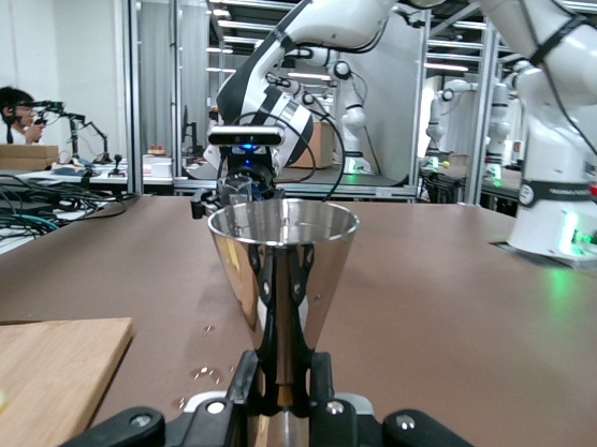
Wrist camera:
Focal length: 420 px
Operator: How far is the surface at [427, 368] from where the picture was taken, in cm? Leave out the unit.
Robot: 39.4
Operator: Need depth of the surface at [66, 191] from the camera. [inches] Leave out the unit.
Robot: 46.1
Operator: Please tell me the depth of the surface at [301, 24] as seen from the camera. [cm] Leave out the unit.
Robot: 68.4
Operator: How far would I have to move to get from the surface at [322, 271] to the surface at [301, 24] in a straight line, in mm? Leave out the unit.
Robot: 660
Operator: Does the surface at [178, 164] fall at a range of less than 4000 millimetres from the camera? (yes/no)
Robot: yes
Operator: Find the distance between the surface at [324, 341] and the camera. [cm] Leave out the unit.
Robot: 44.2
